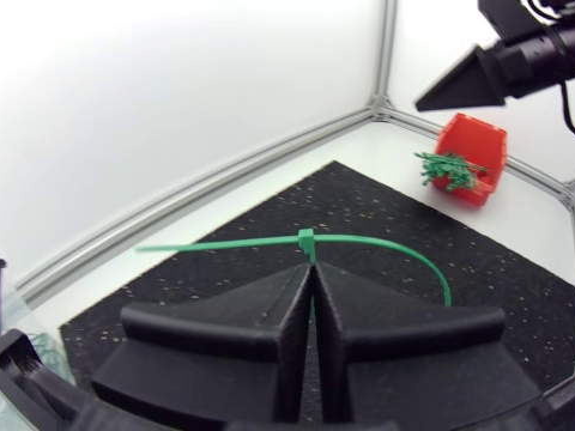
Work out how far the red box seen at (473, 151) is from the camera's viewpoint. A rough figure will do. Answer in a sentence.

I'd say 21 inches.

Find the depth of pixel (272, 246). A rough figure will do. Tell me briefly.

About 15 inches from the camera.

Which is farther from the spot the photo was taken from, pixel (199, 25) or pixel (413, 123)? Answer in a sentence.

The more distant is pixel (413, 123).

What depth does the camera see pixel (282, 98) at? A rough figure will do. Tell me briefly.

Roughly 22 inches from the viewpoint.

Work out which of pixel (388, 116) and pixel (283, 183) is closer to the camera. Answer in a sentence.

It's pixel (283, 183).

